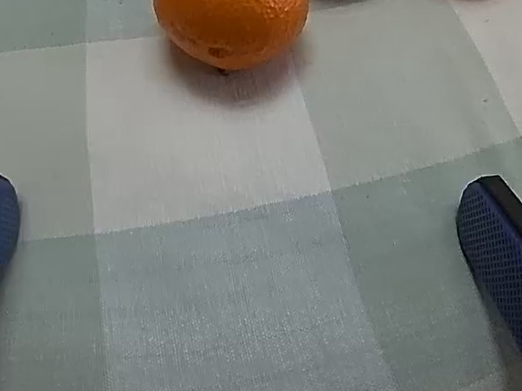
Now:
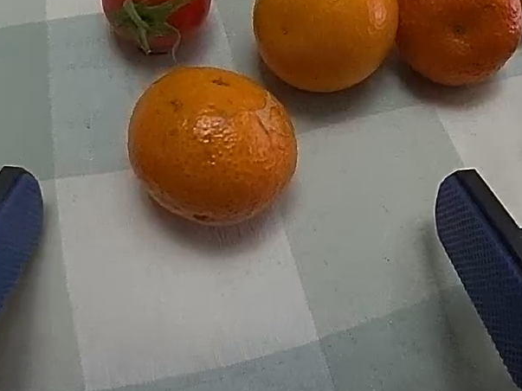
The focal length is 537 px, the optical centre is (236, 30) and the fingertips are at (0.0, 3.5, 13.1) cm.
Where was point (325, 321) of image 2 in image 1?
[339, 174]
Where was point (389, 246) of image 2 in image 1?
[403, 110]
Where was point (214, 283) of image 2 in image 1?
[228, 130]
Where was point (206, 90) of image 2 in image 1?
out of view
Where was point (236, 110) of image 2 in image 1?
out of view
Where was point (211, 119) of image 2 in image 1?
out of view
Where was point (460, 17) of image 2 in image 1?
out of view
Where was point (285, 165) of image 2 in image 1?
[296, 5]
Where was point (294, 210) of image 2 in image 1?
[309, 71]
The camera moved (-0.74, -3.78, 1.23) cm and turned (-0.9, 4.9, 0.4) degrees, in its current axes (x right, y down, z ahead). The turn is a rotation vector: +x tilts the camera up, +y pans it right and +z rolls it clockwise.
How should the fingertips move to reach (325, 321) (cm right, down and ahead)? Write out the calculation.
In image 1: (339, 174)
Lens distortion: too large to triangulate
Depth by eye ≈ 11.4 cm
Right of the camera ≈ 2.1 cm
Down from the camera ≈ 7.0 cm
Offset = (right, down, depth) - fingertips = (2.1, 7.0, 11.4) - (0.0, 3.5, 13.1) = (2.1, 3.5, -1.7) cm
Would closing now pinch that exact spot? no
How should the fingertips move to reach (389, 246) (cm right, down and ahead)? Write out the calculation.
In image 1: (403, 110)
Lens distortion: too large to triangulate
Depth by eye ≈ 12.7 cm
Right of the camera ≈ 4.0 cm
Down from the camera ≈ 5.6 cm
Offset = (right, down, depth) - fingertips = (4.0, 5.6, 12.7) - (0.0, 3.5, 13.1) = (4.0, 2.1, -0.4) cm
Would closing now pinch that exact spot? no
